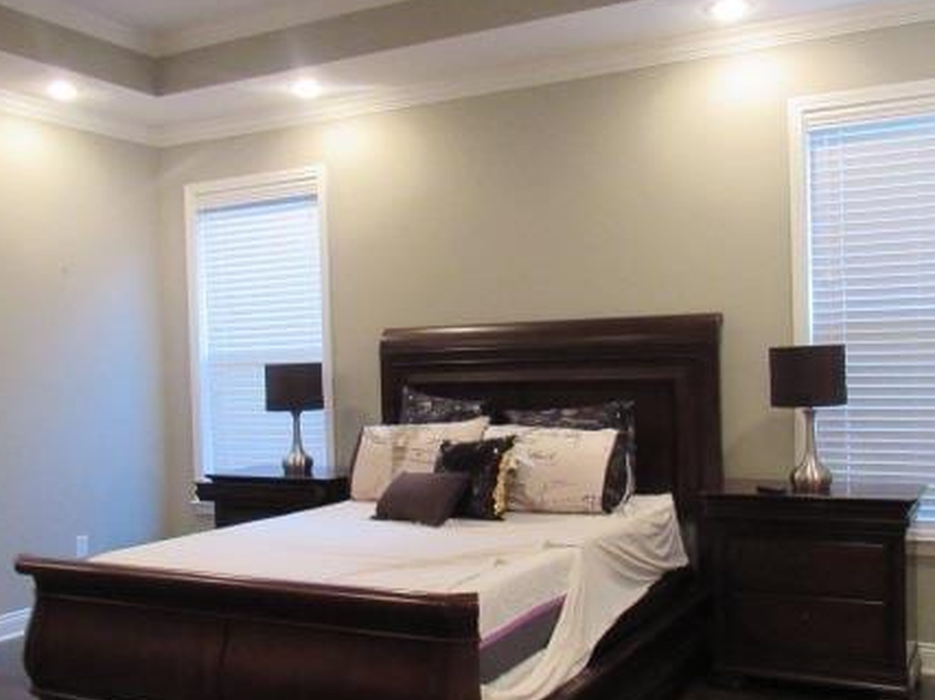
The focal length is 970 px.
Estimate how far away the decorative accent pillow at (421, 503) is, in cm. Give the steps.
Edge pixels: (383, 492), (460, 502)
Real size ≈ 31.5 cm
Size in the image = sqrt((460 - 383)^2 + (502 - 492)^2) = 78 px
Distance = focal length * real size / size in the image = 970 * 31.5 / 78 = 391.7 cm
